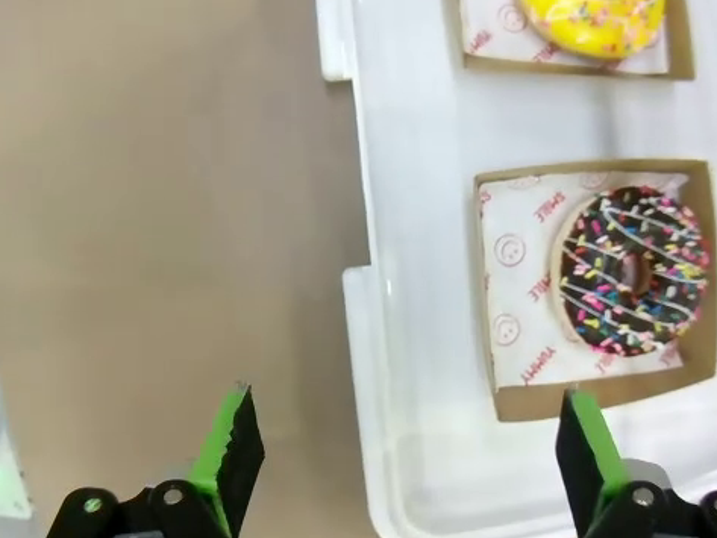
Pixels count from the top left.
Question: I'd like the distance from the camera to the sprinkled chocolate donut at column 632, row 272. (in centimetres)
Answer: 26.3

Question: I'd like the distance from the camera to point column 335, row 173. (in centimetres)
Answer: 29.9

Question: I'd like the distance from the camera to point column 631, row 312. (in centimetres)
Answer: 26.3

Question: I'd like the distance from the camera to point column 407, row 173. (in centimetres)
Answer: 29.3

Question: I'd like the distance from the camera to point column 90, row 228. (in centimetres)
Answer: 30.0

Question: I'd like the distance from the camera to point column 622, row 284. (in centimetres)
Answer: 26.3

